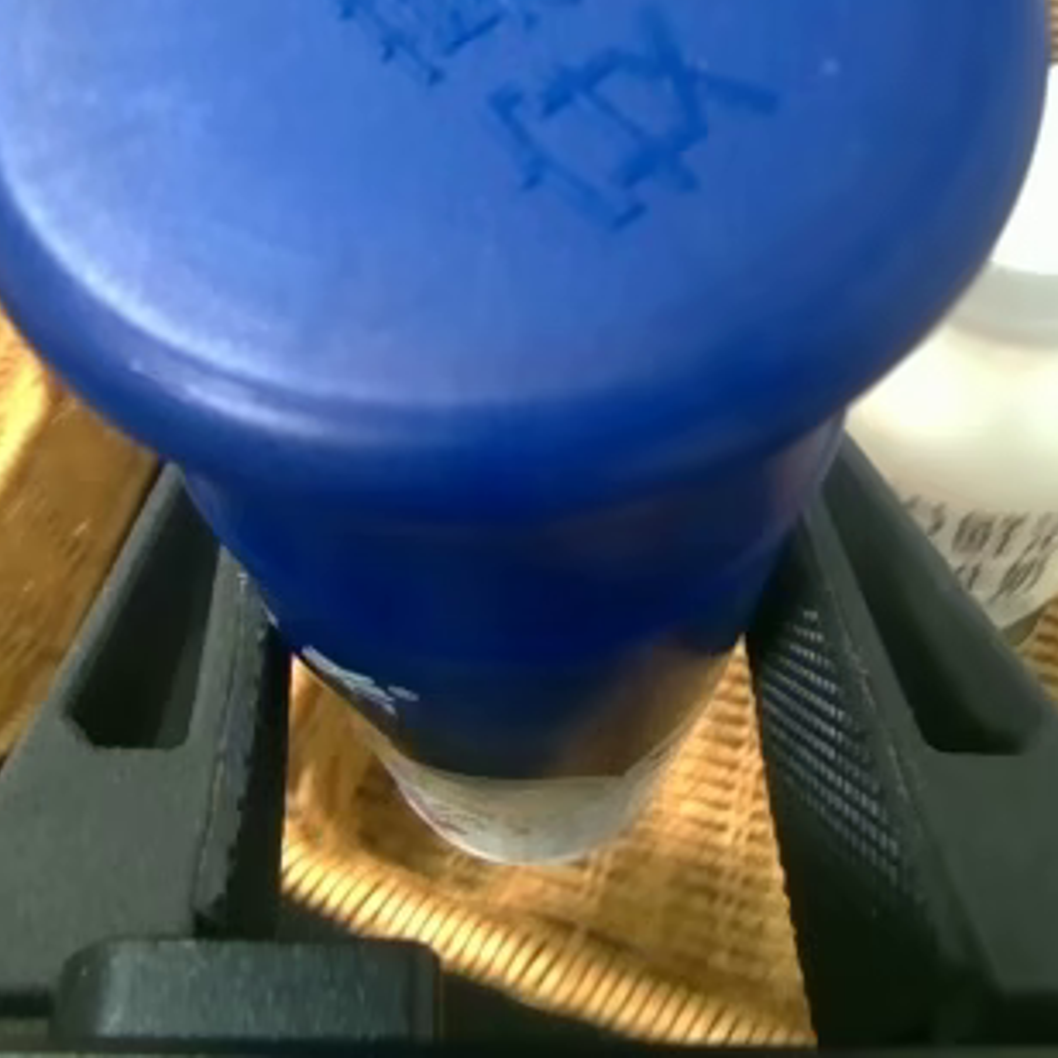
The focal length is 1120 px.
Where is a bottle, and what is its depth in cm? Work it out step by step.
Position in the image: (489, 128)
Edge pixels: (29, 341), (915, 341)
Size in the image = 915 − 29 = 886 px
True size ≈ 3.8 cm
Distance = focal length × true size ÷ size in the image = 1120 × 3.8 ÷ 886 = 4.8 cm
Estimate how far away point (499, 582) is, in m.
0.059
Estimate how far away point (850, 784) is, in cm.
8.1
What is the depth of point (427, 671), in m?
0.074
